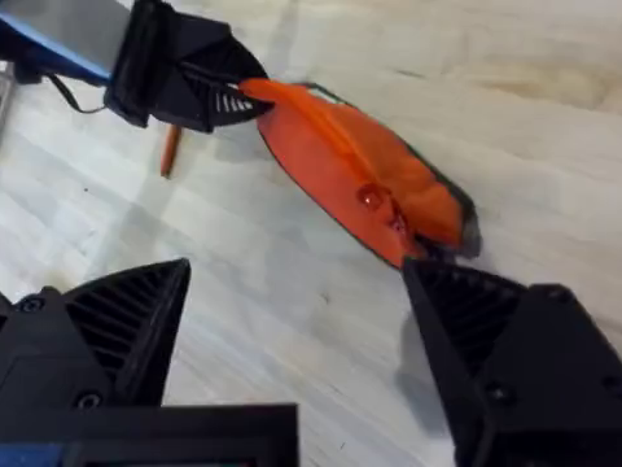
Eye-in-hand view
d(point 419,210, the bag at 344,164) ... 59 millimetres.
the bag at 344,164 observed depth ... 327 millimetres.
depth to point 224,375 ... 453 millimetres.
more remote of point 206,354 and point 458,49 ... Point 206,354.
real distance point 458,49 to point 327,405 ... 317 millimetres.
